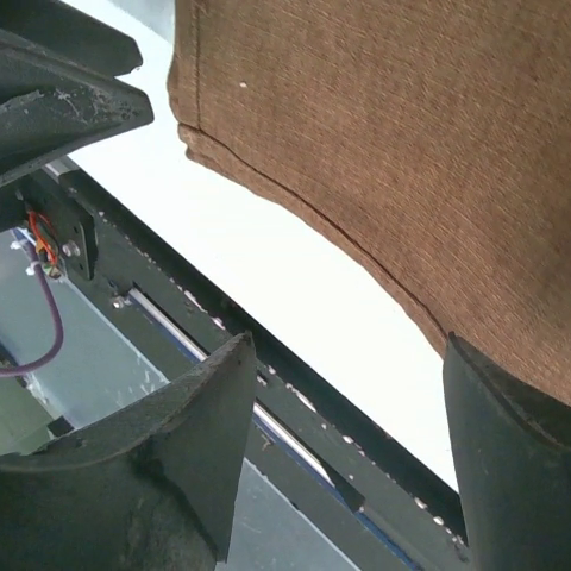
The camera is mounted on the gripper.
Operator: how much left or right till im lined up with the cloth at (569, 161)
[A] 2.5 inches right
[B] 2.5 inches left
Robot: [A] 2.5 inches right
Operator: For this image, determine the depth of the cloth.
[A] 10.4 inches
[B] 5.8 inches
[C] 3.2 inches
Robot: [B] 5.8 inches
